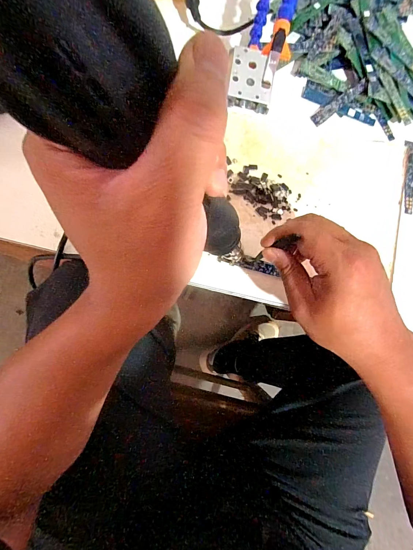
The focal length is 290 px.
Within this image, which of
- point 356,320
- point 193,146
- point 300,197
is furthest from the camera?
point 300,197

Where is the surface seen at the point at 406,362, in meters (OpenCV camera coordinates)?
(0.159, 0.069, 0.228)

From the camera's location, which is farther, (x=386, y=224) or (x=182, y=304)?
(x=182, y=304)

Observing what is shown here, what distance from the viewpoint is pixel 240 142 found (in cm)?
34.0

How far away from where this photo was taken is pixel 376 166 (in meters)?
0.362

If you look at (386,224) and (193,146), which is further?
(386,224)

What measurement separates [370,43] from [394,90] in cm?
6.5

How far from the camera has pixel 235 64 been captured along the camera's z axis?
339 millimetres

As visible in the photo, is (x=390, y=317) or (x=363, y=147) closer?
(x=390, y=317)

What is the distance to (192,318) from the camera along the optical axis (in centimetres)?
99.6

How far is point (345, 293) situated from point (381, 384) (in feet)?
0.283

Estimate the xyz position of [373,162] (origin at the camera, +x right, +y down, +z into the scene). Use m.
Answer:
(0.210, -0.142, 0.362)

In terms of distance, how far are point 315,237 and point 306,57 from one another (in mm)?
286

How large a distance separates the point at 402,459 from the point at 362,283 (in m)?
0.178

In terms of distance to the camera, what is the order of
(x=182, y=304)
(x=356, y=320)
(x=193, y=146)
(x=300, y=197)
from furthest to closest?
(x=182, y=304), (x=300, y=197), (x=356, y=320), (x=193, y=146)

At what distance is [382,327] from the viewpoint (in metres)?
0.219

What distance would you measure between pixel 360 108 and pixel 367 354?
32.4cm

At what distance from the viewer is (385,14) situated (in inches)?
14.40

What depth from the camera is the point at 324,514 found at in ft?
1.415

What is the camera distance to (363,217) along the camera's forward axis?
346mm

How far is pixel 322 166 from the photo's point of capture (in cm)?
35.0

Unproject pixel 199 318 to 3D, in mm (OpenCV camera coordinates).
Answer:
(-25, 152, 998)

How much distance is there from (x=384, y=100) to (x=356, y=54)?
67mm
